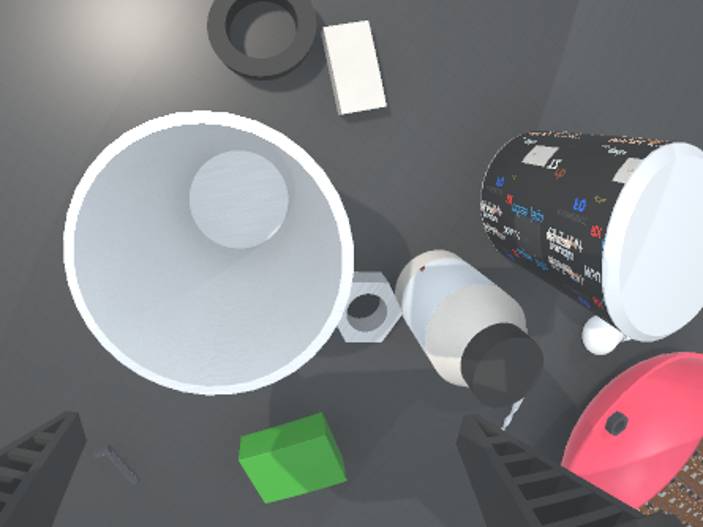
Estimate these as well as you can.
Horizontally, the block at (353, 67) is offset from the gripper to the right.
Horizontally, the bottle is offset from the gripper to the right.
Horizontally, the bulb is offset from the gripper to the right.
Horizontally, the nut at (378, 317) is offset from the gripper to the right.
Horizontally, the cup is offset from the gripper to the left.
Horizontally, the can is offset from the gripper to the right.
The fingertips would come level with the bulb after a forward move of 110 mm.
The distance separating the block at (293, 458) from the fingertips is 152 mm.
